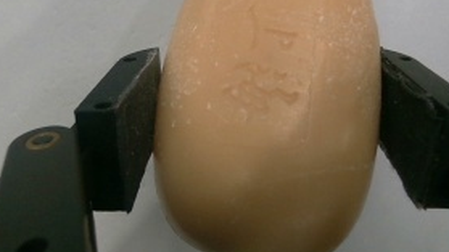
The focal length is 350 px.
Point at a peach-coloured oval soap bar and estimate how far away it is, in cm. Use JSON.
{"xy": [271, 100], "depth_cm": 7.3}
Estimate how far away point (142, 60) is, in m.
0.09
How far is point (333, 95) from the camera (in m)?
0.07
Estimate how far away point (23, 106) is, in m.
0.14
